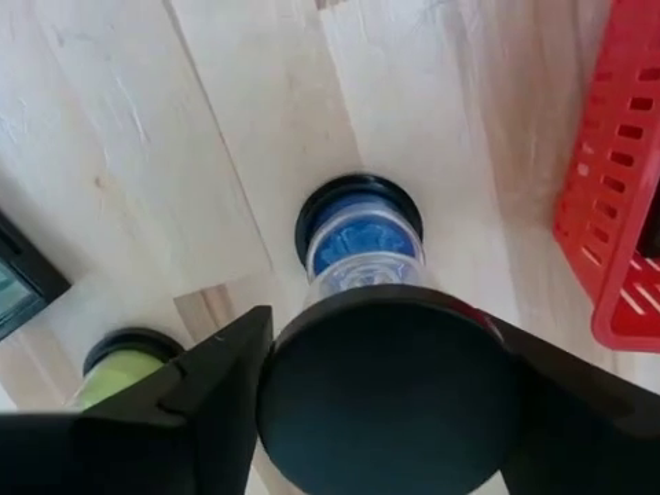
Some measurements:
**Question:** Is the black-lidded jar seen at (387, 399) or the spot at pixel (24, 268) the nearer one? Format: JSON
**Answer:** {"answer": "black-lidded jar seen at (387, 399)"}

